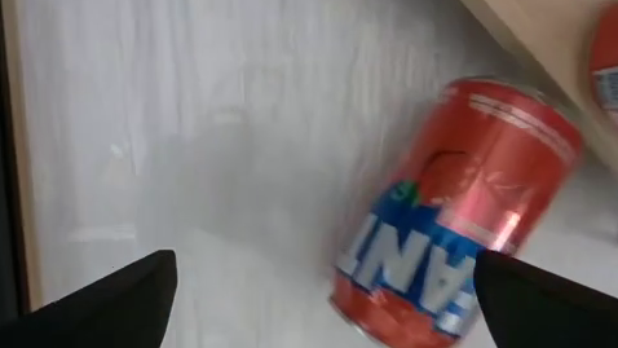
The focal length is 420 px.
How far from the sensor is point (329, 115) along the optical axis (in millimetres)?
220

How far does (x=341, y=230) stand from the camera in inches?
8.85

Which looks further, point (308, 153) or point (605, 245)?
point (605, 245)

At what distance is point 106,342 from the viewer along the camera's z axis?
0.230 feet

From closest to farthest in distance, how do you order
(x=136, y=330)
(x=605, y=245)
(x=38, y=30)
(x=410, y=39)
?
(x=136, y=330) → (x=38, y=30) → (x=410, y=39) → (x=605, y=245)

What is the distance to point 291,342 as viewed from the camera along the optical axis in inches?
8.77

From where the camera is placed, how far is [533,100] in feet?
0.56

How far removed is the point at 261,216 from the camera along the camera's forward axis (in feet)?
0.71

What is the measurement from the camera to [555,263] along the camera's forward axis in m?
0.25

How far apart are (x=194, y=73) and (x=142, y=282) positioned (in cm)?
14.3

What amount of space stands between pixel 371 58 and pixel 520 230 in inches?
4.33

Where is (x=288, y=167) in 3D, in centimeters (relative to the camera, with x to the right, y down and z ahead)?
(-1.1, -0.3, 21.7)

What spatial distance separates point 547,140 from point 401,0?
0.10 metres

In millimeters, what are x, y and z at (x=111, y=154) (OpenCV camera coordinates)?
(-96, -9, 199)

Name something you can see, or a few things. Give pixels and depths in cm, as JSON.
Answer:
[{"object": "red Fanta can", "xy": [454, 221], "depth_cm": 16.8}]

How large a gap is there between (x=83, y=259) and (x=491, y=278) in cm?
18.5

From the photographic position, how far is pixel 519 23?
0.19 meters

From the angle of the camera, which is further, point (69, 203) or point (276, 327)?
point (276, 327)
